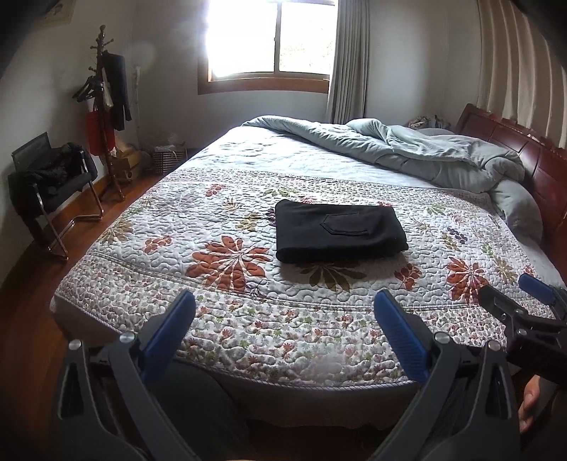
Operator: From where this photo was taken, how far away is the flowered quilt at x=248, y=311? A rough figure will do.
Robot: ~372 mm
Operator: Tell me the distance from the viewpoint to the rumpled grey duvet at x=407, y=152. A rough figure will do.
Robot: ~988 mm
Operator: Identify the one closer to the camera: the spot at pixel x=285, y=290 or the spot at pixel x=267, y=156.
Robot: the spot at pixel x=285, y=290
Operator: Kindly provide the distance between the rumpled grey duvet at x=407, y=152 and the flowered quilt at x=248, y=311. A rough figure will do.
Robot: ~1114 mm
